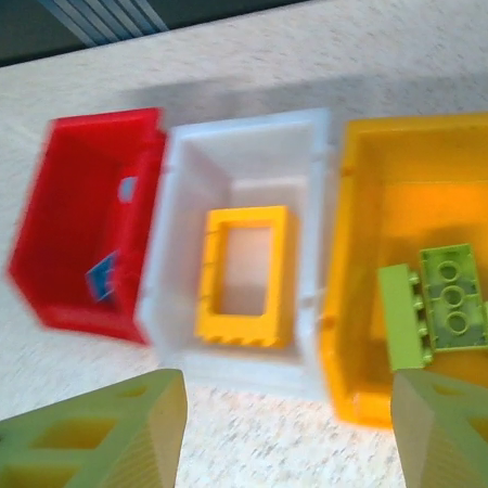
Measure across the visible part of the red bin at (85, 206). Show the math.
Actual size ≈ 18.0 cm
Edge pixels: (73, 330), (97, 114)
Size in pixels = √((97 - 73)² + (330 - 114)²) = 217 px
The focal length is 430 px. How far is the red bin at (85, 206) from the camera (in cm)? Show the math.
Distance = focal length · actual size / size in pixels = 430 · 18.0 / 217 = 35.7 cm
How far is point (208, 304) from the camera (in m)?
0.311
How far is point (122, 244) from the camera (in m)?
0.299
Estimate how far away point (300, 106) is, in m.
0.373
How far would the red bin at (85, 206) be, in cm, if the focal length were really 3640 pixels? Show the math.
Distance = focal length · actual size / size in pixels = 3640 · 18.0 / 217 = 301.9 cm
